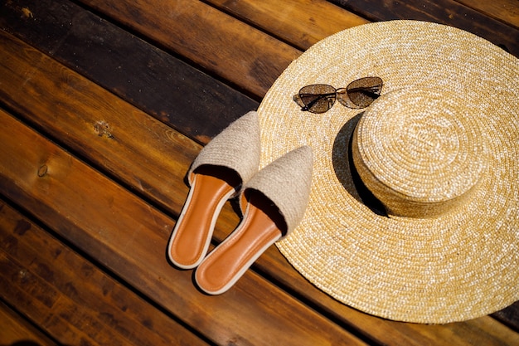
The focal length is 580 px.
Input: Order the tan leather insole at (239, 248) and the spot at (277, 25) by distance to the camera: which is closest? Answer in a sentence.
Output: Of the spot at (277, 25) and the tan leather insole at (239, 248), the one nearer the lens is the tan leather insole at (239, 248).
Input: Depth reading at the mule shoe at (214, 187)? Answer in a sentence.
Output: Along the camera's viewing axis, the mule shoe at (214, 187) is 921 millimeters out.
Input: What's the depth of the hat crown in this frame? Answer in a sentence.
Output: The z-distance from the camera to the hat crown is 795 millimeters.
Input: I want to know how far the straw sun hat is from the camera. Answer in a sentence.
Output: The z-distance from the camera to the straw sun hat is 791 millimeters.
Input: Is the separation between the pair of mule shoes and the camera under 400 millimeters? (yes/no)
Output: No.
